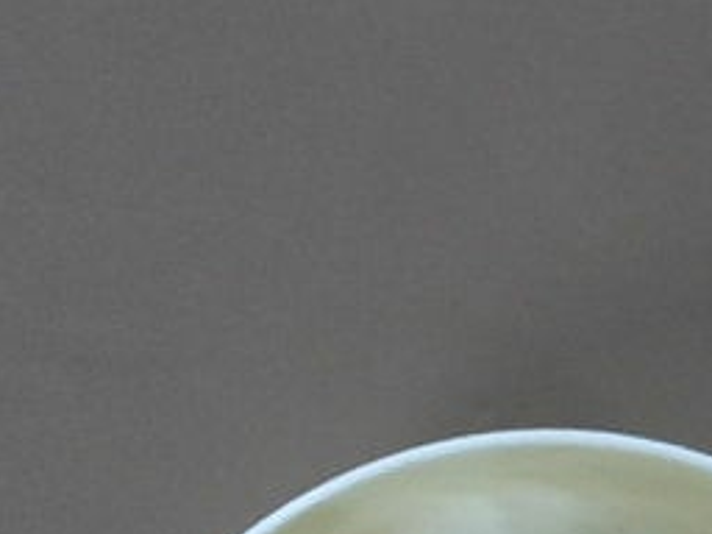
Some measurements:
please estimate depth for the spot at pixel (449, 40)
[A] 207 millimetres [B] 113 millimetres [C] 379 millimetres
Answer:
A
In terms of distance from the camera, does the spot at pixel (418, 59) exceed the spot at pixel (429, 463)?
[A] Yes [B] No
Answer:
A
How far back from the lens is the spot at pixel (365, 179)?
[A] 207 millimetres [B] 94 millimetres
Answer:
A
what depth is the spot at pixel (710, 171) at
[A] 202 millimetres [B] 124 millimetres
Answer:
A
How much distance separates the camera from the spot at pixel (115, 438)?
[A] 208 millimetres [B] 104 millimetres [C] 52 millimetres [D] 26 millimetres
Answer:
A
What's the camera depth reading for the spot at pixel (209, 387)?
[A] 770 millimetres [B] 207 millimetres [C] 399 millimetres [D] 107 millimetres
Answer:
B
